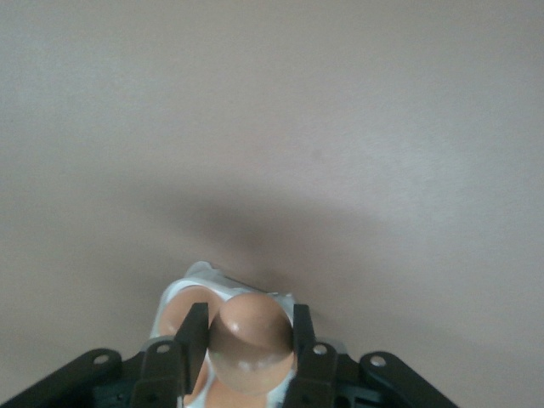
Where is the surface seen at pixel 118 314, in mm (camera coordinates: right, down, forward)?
(-134, 94, 281)

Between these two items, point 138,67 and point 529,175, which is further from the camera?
point 138,67

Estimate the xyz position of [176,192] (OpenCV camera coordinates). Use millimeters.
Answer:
(-80, -10, 269)

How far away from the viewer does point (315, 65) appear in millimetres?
247

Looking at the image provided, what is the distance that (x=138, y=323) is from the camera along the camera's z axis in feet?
0.914

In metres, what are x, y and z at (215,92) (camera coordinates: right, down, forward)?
(-0.047, -0.090, 0.260)

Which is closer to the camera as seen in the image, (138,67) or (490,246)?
(490,246)

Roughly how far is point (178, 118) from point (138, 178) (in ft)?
0.196

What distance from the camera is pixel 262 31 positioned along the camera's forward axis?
253mm

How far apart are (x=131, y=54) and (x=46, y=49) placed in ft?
0.264

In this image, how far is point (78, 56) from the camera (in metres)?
0.278

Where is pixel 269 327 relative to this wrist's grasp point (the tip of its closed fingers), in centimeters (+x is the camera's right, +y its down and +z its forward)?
(0.9, -0.4, -1.5)

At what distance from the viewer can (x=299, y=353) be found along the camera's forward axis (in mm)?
121

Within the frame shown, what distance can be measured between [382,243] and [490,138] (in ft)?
0.347

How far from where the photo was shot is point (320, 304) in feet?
0.832

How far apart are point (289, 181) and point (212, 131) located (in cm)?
7.3

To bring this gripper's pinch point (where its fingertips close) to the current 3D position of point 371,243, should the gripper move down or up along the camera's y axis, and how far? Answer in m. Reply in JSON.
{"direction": "up", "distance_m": 0.031}

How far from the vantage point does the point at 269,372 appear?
14.5 centimetres

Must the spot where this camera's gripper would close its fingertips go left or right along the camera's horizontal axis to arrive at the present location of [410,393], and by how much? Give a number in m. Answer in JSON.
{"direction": "right", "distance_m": 0.050}

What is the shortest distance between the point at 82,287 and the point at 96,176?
0.323 ft

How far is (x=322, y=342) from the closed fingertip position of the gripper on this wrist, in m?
0.052

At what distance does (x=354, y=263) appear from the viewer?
0.815 feet

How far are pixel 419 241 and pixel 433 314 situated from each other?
54 mm

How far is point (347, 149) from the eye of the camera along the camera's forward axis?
0.808 ft
